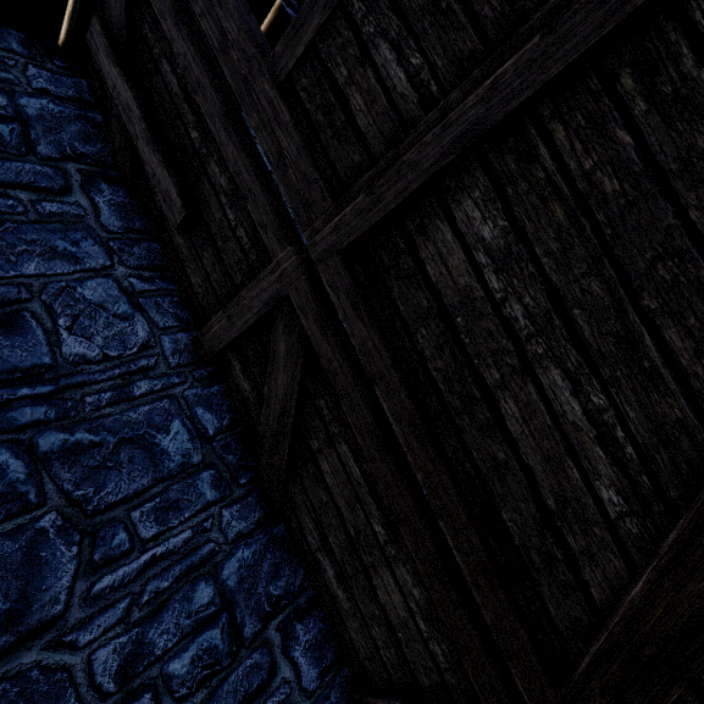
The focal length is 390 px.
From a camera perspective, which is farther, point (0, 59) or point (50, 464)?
point (0, 59)

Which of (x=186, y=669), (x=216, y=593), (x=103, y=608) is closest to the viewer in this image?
(x=103, y=608)

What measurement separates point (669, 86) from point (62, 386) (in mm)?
3169

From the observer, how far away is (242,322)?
2653mm

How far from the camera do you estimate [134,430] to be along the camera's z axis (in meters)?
2.54

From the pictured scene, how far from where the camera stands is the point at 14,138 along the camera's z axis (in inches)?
108

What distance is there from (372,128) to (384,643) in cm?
311

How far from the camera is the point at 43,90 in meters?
3.04

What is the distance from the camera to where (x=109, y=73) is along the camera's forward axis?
285 cm

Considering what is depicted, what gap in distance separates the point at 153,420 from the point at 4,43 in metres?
3.12

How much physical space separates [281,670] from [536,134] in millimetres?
3358

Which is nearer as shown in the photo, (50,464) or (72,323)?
(50,464)

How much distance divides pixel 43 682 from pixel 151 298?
7.51ft

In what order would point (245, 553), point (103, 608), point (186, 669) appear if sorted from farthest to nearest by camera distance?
point (245, 553) → point (186, 669) → point (103, 608)

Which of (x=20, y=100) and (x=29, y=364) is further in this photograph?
(x=20, y=100)

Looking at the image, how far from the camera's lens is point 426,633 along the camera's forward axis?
238 cm

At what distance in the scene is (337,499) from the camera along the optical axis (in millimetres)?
2596

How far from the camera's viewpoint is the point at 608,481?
1614mm

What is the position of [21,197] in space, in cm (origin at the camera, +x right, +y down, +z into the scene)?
(-223, -104, 262)

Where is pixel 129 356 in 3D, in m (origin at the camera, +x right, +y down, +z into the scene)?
(-1.54, 0.03, 2.70)

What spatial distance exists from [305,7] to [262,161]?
78 centimetres

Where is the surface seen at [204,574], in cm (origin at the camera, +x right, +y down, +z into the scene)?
(-95, 142, 249)

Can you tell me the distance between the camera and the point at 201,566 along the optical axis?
8.20 feet
